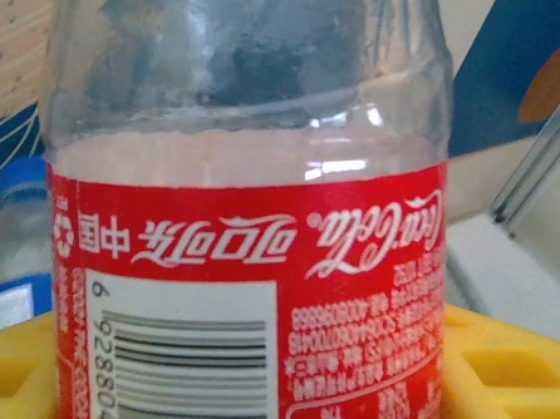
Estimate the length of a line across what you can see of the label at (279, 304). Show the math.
Real span ~ 4.6 cm
Edges: (56, 309), (442, 302)
Span in pixels = sqrt((442 - 56)**2 + (309 - 302)**2) = 386 px
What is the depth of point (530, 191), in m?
0.71
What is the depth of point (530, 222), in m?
0.74
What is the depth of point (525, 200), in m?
0.72
